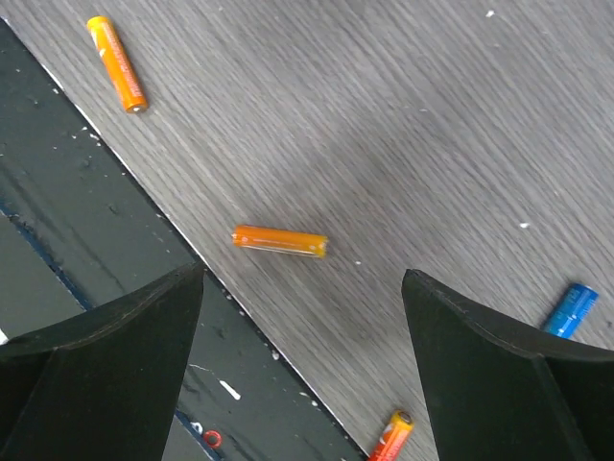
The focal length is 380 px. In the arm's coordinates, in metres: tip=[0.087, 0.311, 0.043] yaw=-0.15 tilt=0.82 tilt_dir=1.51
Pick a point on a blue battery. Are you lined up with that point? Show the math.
Blue battery: at (570, 312)
Spot straight below the gripper: (308, 264)
Gap right in the image ~ 0.117 m
Gap up in the image ~ -0.018 m
Image right, in the arm's axes = (cos(yaw), sin(yaw)) = (cos(-0.15), sin(-0.15)) = (0.989, -0.149)
Image up, in the arm's axes = (-sin(yaw), cos(yaw)) = (0.149, 0.989)
Move = gap right * image right + gap up * image up = 0.117 * (0.989, -0.149) + (-0.018) * (0.149, 0.989) = (0.113, -0.035) m
Goal = tip + move = (0.087, 0.311) + (0.113, -0.035) = (0.200, 0.276) m
Length of the move = sqrt(0.113**2 + (-0.035)**2) = 0.118 m
Lined up (within 0.02 m)? 0.118 >= 0.02, so no
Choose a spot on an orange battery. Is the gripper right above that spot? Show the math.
Orange battery: at (106, 37)
Spot straight below the gripper: (308, 264)
Gap right in the image ~ -0.091 m
Gap up in the image ~ 0.103 m
Image right, in the arm's axes = (cos(yaw), sin(yaw)) = (cos(-0.15), sin(-0.15)) = (0.989, -0.149)
Image up, in the arm's axes = (-sin(yaw), cos(yaw)) = (0.149, 0.989)
Move = gap right * image right + gap up * image up = -0.091 * (0.989, -0.149) + 0.103 * (0.149, 0.989) = (-0.075, 0.115) m
Goal = tip + move = (0.087, 0.311) + (-0.075, 0.115) = (0.012, 0.426) m
Length of the move = sqrt((-0.075)**2 + 0.115**2) = 0.137 m
Lined up (within 0.02 m)? 0.137 >= 0.02, so no
